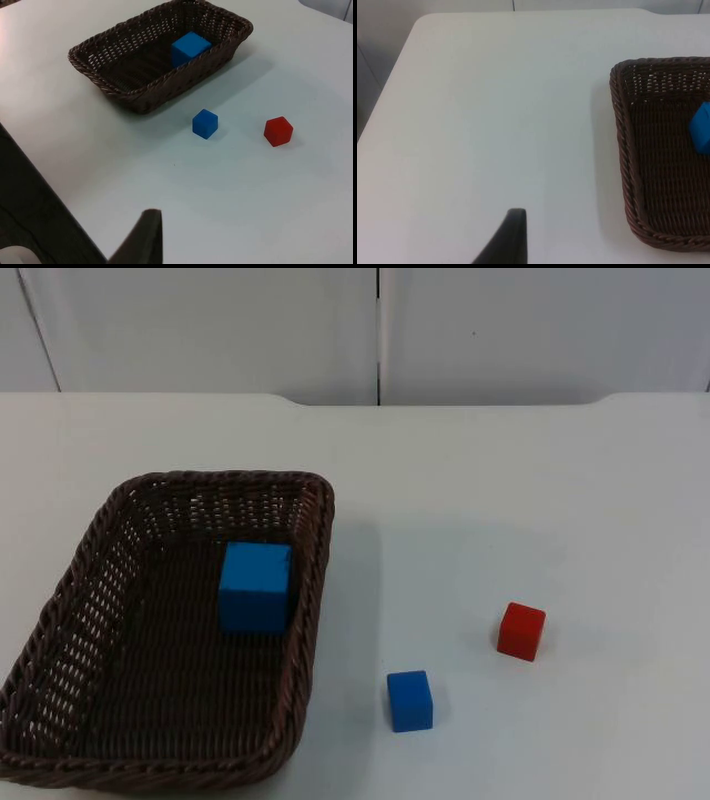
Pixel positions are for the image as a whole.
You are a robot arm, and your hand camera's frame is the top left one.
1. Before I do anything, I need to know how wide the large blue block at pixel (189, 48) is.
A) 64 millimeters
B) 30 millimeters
A
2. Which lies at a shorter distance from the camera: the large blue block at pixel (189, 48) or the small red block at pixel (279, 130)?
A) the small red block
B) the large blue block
A
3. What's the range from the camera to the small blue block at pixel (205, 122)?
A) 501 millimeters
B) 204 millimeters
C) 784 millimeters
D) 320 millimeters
A
